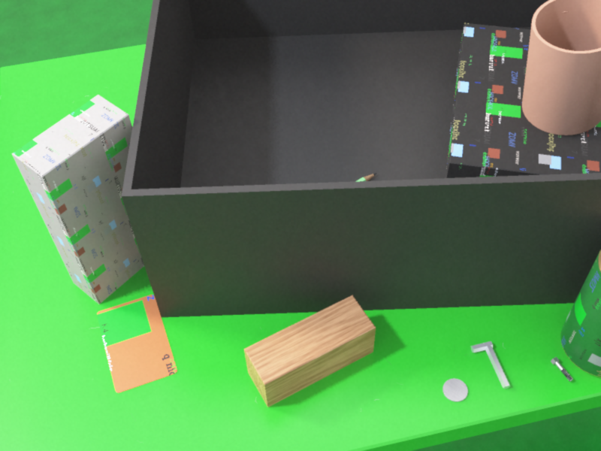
> If you stretched a string from the bolt at pixel (561, 368) straight to the mug at pixel (563, 73), how long would it be, in m? Just the number.
0.261
> Of the two, the card at pixel (136, 343) and the point at (140, 0), which one is farther back?
point at (140, 0)
> Which is closer to the camera if you compare the mug at pixel (563, 73) and the point at (414, 48)?
mug at pixel (563, 73)
